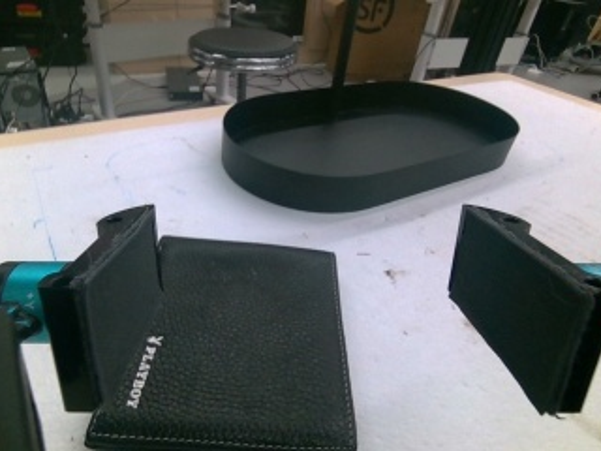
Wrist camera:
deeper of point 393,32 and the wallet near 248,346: point 393,32
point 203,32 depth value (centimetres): 116.8
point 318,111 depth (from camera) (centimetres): 41.6
